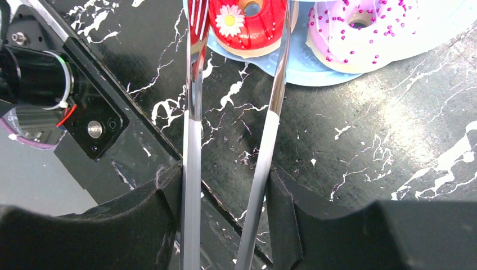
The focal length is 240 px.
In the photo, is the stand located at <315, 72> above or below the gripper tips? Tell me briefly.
The stand located at <315, 72> appears above the gripper tips in the photo.
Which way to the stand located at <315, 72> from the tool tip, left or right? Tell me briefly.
Easy: right.
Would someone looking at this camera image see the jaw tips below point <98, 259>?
No.
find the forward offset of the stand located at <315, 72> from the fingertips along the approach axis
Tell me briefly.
Something like 3.6 inches.
